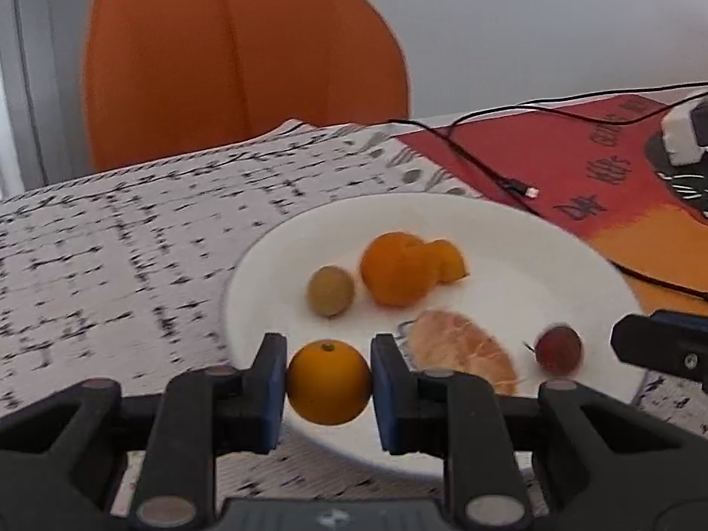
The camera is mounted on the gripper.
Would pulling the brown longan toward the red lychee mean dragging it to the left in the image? No
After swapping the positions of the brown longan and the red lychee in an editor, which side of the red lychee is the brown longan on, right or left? Right
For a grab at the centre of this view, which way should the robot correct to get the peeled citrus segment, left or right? Right
